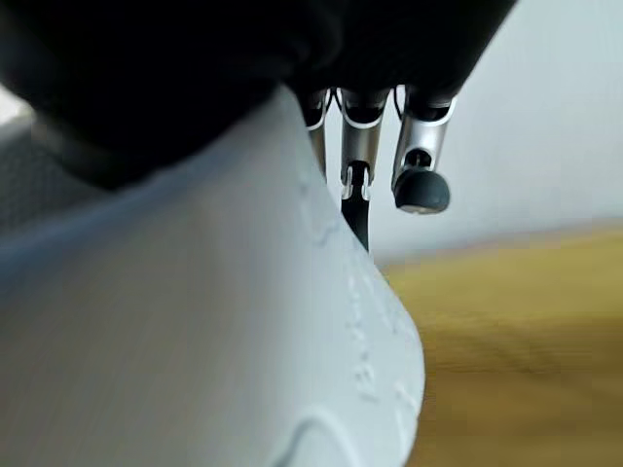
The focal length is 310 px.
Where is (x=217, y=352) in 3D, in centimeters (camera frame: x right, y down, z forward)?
(-1.5, 1.9, 5.6)

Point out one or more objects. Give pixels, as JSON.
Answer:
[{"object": "white slipper", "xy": [215, 321]}]

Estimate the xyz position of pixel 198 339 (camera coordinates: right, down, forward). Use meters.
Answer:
(-0.018, 0.016, 0.055)

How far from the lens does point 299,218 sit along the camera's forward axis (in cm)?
7.4

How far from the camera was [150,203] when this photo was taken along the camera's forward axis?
0.151 feet

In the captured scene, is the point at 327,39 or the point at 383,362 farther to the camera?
the point at 383,362

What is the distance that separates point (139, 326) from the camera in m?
0.052

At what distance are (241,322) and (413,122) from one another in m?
0.097

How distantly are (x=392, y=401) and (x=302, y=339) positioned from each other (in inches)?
1.68

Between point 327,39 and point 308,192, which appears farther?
point 308,192

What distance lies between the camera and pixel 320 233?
79 millimetres

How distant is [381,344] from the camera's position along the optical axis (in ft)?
0.296

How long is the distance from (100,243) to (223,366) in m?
0.030

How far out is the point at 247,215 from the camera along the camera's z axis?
52 millimetres

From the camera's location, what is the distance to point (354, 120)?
125 millimetres

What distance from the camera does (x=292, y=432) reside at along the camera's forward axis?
0.062 m

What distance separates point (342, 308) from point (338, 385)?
0.019 m
